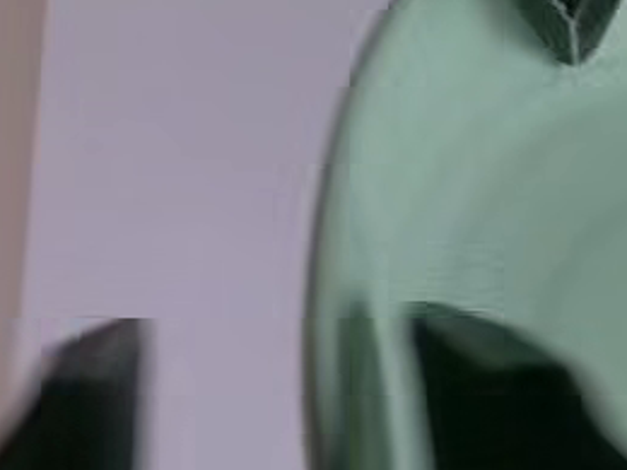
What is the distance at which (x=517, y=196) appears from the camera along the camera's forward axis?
136 mm

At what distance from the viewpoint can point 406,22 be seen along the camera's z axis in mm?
119

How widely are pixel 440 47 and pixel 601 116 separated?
0.125 ft

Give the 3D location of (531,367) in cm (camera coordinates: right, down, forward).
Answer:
(1.7, 1.1, 8.0)

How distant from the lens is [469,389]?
0.08 metres

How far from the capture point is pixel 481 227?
0.426 feet

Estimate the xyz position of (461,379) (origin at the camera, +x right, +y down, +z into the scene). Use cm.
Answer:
(1.2, 1.2, 8.2)

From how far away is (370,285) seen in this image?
0.336 ft

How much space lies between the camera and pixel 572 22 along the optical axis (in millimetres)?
135

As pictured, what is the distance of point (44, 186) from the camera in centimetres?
65.3

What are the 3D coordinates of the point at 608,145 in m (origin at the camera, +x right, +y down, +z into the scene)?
(0.044, -0.013, 0.151)

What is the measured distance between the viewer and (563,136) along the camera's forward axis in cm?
14.6

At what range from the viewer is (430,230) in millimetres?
122
